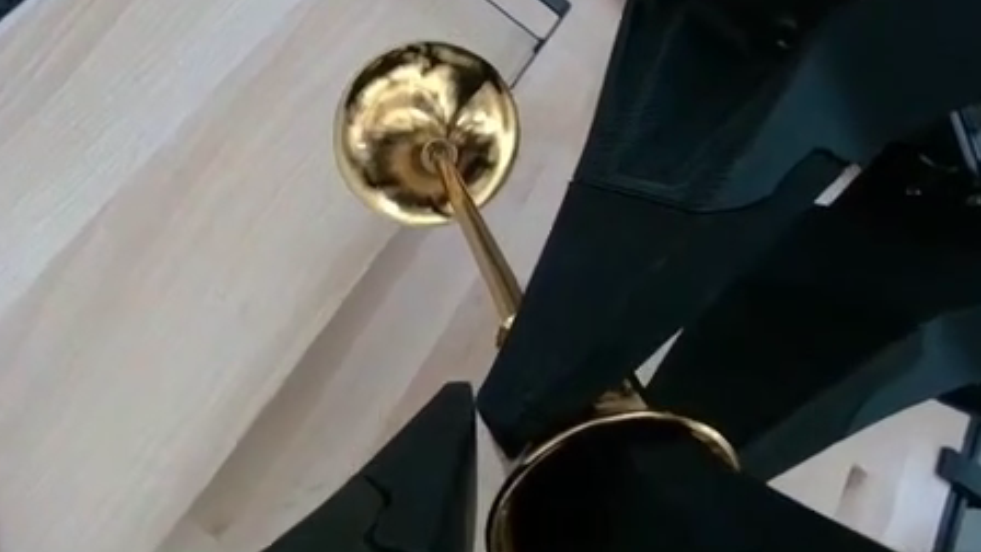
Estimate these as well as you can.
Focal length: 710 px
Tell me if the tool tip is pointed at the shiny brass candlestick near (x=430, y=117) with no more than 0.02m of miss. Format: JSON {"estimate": false}
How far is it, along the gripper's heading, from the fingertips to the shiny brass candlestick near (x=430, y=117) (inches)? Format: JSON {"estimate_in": 2.7}
